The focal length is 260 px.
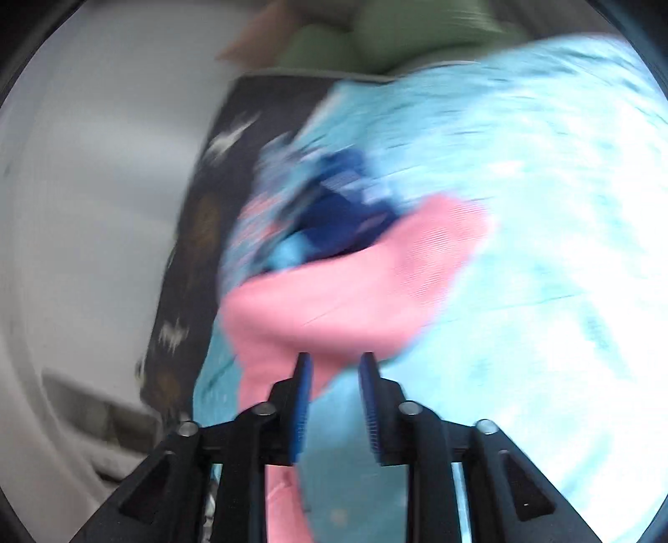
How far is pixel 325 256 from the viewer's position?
0.214m

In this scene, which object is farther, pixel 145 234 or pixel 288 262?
pixel 145 234

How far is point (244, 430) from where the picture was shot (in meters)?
0.064

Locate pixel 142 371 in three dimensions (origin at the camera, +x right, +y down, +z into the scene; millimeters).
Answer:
(-1175, 475, 1188)

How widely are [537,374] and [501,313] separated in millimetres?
46

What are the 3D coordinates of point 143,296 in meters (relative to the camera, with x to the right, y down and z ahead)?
(-1.019, 0.019, 1.094)

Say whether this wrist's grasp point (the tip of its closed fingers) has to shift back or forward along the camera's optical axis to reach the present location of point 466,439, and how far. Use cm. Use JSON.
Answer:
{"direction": "back", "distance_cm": 6.5}

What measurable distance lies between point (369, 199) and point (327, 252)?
59 mm

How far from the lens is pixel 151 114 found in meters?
0.675

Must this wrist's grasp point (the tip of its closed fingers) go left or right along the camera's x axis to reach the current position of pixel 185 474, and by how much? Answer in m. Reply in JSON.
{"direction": "left", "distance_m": 0.040}

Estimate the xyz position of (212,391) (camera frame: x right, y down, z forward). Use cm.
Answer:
(-43.0, 34.4, 78.2)

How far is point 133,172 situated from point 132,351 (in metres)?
1.051

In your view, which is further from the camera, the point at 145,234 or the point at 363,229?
the point at 145,234

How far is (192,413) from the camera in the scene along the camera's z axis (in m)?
1.116

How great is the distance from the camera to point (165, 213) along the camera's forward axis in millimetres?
957

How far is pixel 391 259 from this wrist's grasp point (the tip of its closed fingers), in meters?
0.095

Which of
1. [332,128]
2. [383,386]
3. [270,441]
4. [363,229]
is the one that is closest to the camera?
[270,441]

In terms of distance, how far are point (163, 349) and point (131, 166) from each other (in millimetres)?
929

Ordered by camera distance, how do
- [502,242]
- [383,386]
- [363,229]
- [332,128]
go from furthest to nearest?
[332,128], [363,229], [502,242], [383,386]

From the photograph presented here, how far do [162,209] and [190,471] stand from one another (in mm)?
1244

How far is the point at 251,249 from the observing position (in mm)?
225

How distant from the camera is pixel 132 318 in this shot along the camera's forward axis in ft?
3.658

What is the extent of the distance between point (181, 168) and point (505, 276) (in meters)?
1.203

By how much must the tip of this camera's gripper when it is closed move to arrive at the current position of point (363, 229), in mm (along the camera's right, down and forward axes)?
(21, -88, 77)

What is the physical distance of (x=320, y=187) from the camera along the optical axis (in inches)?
7.85

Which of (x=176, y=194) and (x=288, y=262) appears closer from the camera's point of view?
(x=288, y=262)

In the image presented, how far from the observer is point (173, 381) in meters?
1.120
